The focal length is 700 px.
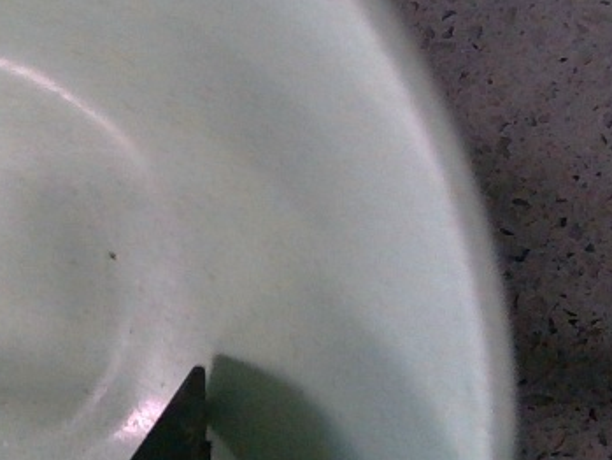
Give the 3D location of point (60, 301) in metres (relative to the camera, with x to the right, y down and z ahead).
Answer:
(-0.040, 0.012, 0.109)

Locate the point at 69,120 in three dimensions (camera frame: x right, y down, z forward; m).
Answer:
(-0.038, -0.017, 0.107)

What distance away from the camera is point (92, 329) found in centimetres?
11.0

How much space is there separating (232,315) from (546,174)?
2.13 inches

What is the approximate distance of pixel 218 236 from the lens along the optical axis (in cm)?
10.7

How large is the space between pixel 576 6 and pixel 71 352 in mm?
99

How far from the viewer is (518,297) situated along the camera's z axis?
4.47 inches

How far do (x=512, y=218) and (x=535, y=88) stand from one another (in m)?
0.021

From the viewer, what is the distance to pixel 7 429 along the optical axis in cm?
10.5

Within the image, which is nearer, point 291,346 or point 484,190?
point 291,346

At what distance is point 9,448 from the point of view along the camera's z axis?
105mm

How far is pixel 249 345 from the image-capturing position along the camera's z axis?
0.099m

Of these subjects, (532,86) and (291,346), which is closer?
(291,346)

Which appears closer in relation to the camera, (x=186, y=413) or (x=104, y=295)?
(x=186, y=413)

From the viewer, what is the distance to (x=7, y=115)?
0.338 ft

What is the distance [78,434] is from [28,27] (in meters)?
0.064

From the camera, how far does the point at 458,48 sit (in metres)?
0.118

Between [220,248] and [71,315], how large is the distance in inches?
1.08

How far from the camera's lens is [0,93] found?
10.2 cm

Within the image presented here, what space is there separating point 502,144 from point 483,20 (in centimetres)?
2.1

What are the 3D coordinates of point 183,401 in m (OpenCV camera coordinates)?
(-0.016, 0.022, 0.087)
